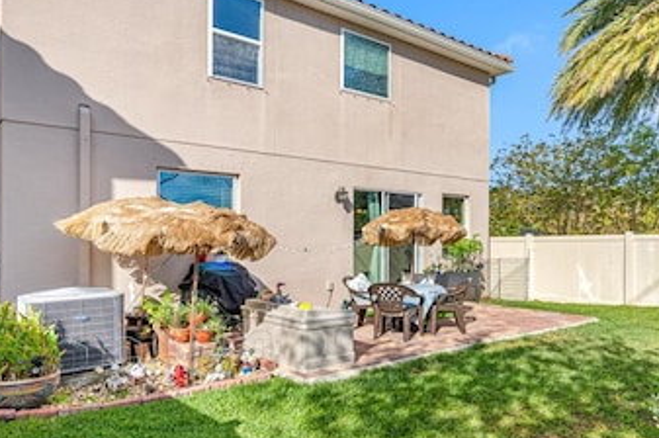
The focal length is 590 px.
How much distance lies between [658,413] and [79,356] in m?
6.06

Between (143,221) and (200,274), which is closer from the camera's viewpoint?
(143,221)

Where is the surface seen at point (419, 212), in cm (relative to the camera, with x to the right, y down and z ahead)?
(172, -15, 1100)

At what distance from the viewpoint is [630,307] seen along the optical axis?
14059 mm

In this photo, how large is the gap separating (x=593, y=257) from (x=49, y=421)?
535 inches

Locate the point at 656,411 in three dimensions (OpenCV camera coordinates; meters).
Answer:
(2.70, 1.58, 4.76)

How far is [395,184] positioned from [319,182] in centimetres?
215

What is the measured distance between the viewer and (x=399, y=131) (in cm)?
1275

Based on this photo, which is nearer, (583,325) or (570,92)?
(583,325)

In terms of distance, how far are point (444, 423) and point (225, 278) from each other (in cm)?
482

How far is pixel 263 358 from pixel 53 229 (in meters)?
3.28

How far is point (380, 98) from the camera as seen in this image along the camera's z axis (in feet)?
40.4

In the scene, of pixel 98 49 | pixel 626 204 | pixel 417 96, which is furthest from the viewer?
pixel 626 204

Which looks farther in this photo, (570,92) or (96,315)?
(570,92)

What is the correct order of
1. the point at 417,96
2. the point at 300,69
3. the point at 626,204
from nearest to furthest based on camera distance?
the point at 300,69, the point at 417,96, the point at 626,204

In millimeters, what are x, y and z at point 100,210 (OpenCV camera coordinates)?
(-2800, -136, 7526)

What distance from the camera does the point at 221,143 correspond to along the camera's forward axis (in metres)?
9.88

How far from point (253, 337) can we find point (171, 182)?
2.90 metres

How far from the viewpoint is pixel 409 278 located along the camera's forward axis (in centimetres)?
1267

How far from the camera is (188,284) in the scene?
924 centimetres

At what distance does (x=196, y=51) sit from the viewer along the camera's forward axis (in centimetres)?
948

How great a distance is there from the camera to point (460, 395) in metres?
6.47

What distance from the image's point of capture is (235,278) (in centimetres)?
967
